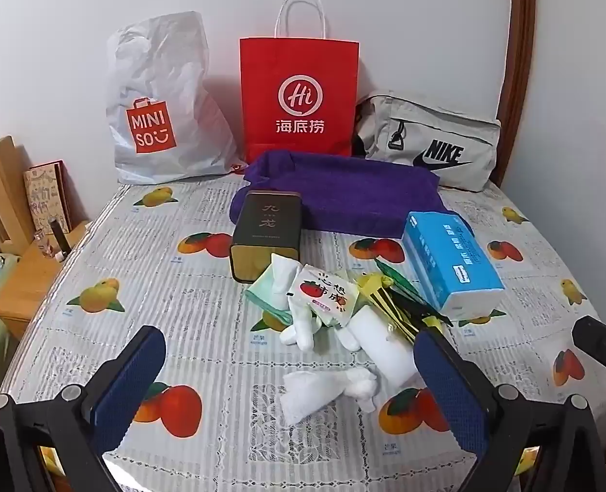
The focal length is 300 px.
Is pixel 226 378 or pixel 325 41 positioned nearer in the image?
pixel 226 378

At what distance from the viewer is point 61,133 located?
57.0cm

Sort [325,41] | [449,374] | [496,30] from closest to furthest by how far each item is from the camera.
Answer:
1. [449,374]
2. [325,41]
3. [496,30]

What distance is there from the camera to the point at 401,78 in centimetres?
62.0

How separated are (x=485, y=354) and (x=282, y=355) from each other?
23.6cm

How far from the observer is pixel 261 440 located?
215 millimetres

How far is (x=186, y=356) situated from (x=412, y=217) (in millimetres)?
338

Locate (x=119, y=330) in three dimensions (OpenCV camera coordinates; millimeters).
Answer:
(-209, 97, 284)

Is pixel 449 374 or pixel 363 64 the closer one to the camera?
pixel 449 374

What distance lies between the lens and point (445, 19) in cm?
51.7

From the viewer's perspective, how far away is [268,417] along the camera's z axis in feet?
0.76

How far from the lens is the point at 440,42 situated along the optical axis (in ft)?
1.83

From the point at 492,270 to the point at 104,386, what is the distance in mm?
389

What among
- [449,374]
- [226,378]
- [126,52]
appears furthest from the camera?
[126,52]

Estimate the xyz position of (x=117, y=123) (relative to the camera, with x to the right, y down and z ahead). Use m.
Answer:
(-0.346, -0.232, 0.446)

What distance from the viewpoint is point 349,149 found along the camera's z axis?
60.8 centimetres

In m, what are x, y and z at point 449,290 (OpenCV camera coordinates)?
(0.160, 0.049, 0.295)

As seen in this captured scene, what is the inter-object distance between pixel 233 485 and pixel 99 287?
11.73 inches

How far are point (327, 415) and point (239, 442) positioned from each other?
8.3 centimetres

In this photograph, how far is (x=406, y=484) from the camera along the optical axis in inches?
7.17

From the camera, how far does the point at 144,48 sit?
1.136 feet

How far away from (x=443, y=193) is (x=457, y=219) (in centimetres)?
21.3

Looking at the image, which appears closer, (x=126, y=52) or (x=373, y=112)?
(x=126, y=52)
